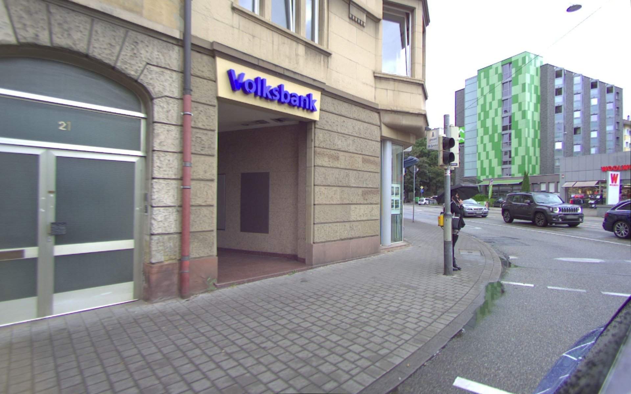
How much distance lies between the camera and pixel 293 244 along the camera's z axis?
743 centimetres

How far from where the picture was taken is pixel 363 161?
25.9ft

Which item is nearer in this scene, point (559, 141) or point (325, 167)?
point (325, 167)

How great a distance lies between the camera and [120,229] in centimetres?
454

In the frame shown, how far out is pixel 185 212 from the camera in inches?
189

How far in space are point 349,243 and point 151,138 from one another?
4.66m

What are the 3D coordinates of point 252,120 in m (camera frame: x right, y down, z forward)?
(-1.32, -1.57, 7.28)

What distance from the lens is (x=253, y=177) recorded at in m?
7.91

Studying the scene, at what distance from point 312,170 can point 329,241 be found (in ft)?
4.94

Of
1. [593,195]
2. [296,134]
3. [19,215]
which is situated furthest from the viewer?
[593,195]

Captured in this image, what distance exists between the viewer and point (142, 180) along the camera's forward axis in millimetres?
4829

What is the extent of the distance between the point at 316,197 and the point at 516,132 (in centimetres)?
5370

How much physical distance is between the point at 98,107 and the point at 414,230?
11950 mm

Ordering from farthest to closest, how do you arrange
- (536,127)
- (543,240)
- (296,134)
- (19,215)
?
(536,127)
(543,240)
(296,134)
(19,215)

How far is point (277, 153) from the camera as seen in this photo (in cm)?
765

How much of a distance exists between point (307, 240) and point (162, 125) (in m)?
3.58

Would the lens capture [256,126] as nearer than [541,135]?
Yes

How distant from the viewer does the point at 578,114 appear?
51.9 m

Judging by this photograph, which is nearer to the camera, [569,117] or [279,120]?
[279,120]

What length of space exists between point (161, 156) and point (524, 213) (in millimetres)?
18411

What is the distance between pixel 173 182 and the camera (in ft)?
15.7

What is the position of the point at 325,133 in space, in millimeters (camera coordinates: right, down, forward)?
(306, -1221, 6955)

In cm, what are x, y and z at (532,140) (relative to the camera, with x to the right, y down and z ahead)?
(3301, -765, 4857)
